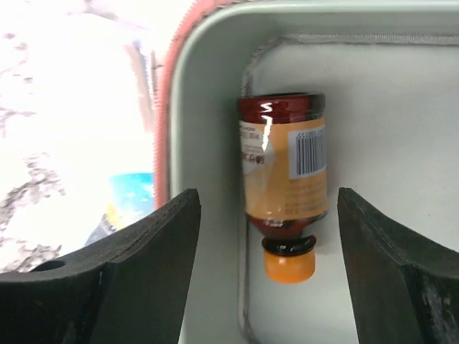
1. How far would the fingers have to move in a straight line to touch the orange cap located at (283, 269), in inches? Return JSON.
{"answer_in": 2.3}
